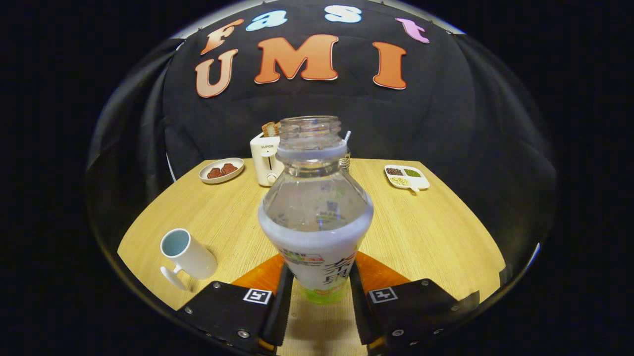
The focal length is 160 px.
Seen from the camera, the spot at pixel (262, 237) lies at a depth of 0.30m.
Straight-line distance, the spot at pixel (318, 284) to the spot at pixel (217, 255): 0.26m.
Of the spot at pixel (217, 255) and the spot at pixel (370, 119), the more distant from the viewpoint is the spot at pixel (370, 119).
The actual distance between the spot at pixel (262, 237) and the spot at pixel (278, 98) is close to 0.61m.
